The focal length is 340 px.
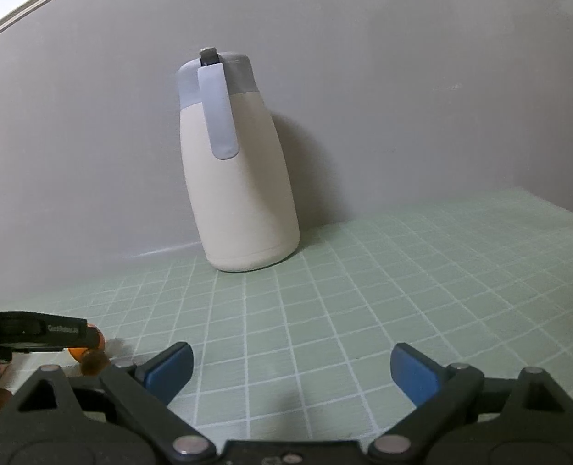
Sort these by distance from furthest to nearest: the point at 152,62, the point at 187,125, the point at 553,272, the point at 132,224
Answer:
the point at 132,224 → the point at 152,62 → the point at 187,125 → the point at 553,272

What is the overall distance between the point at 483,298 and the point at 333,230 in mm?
268

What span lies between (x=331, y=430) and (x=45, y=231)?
58.8 centimetres

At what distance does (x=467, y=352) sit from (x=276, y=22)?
503mm

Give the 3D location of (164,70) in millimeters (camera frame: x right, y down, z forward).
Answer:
(-187, -254, 465)

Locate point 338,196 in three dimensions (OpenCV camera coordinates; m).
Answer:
(0.082, -0.057, 0.537)

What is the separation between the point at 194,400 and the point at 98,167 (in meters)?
0.431

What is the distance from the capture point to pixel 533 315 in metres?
0.218

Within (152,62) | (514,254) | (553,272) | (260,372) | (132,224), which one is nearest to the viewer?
(260,372)

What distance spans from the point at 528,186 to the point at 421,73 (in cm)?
31.3

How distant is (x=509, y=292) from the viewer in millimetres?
258

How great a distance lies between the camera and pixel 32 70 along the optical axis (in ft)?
1.420

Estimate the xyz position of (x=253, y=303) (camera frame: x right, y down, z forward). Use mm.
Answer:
(-34, 73, 343)

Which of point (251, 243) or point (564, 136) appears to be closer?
point (251, 243)

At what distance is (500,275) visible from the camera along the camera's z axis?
28.8 centimetres

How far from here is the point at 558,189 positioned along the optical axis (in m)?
0.560

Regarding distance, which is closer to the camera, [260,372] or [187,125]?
[260,372]

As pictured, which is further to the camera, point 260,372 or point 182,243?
point 182,243

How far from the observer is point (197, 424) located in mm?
194

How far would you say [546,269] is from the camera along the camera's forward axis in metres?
0.273

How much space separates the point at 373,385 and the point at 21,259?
2.153 feet

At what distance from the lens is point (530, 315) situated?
219 mm

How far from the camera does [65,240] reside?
0.518 m
